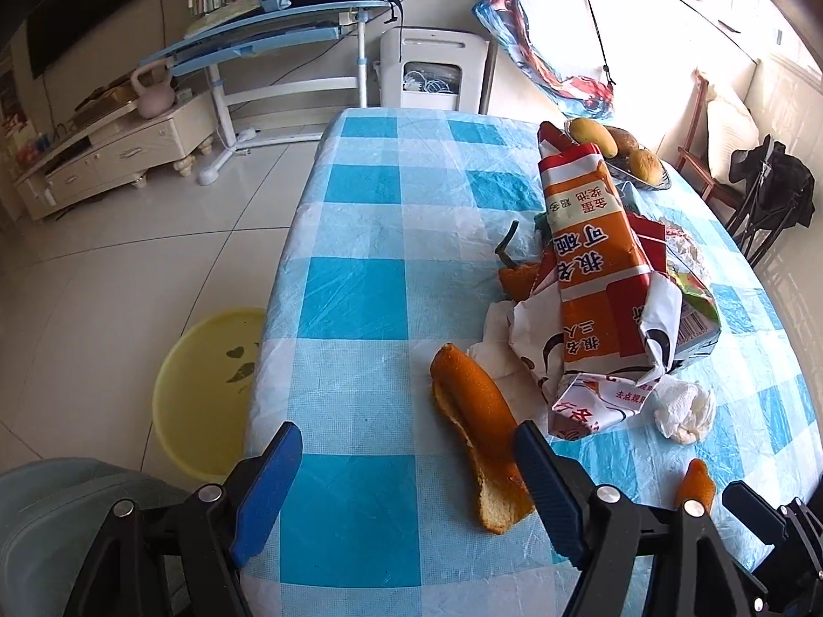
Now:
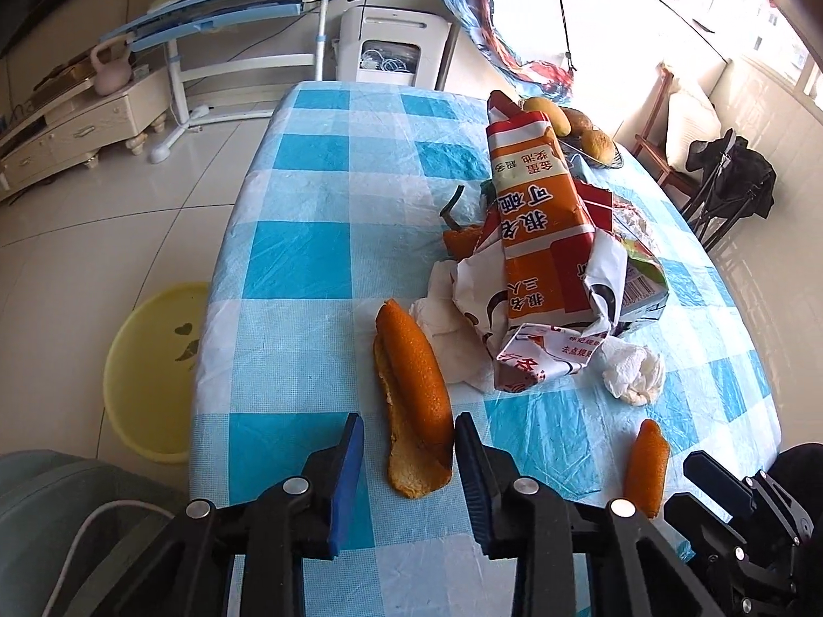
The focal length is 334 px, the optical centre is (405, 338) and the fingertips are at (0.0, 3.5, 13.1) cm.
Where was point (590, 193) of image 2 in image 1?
[644, 227]
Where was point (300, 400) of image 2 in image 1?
[357, 441]
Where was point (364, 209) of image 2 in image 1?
[418, 244]
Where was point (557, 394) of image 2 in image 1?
[608, 435]
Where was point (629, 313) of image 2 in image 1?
[682, 352]
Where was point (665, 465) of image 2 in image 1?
[711, 503]
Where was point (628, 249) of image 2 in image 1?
[681, 285]
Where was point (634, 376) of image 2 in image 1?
[684, 415]
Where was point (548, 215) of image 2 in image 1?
[604, 256]
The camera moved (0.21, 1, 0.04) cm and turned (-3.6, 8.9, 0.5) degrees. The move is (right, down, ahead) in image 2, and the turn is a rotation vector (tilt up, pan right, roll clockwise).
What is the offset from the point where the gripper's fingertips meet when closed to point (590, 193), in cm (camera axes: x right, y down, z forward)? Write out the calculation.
Same point in image 1: (644, 227)
Lens distortion: too large to triangulate
Depth by eye: about 14.5 cm
Right of the camera: about 9.9 cm
Down from the camera: about -7.7 cm
From the fingertips = (right, down, depth) - fingertips = (9.9, -7.7, 14.5) - (0.0, 3.5, 13.1) = (9.9, -11.2, 1.4) cm
Between the fingers? no
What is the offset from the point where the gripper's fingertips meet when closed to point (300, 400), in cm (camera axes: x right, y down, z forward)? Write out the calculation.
Same point in image 1: (357, 441)
Lens distortion: too large to triangulate
Depth by eye: about 13.2 cm
Right of the camera: about -4.4 cm
Down from the camera: about 2.5 cm
From the fingertips = (right, down, depth) - fingertips = (-4.4, 2.5, 13.2) - (0.0, 3.5, 13.1) = (-4.4, -1.0, 0.1) cm
Between the fingers? maybe
